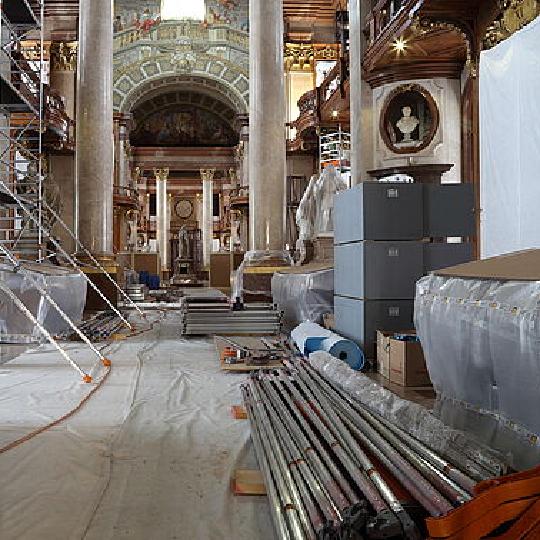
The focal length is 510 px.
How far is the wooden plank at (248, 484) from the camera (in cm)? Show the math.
Endpoints: (231, 482), (264, 482)
Real size ≈ 13.5 cm
Apparent size = 264 - 231 = 33 px
Distance = focal length × real size / apparent size = 510 × 13.5 / 33 = 208.6 cm
